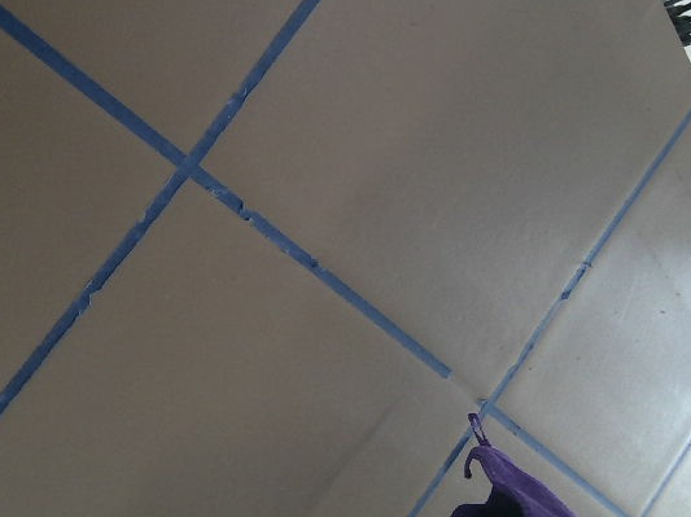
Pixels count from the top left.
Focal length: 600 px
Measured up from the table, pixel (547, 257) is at 0.0 cm.
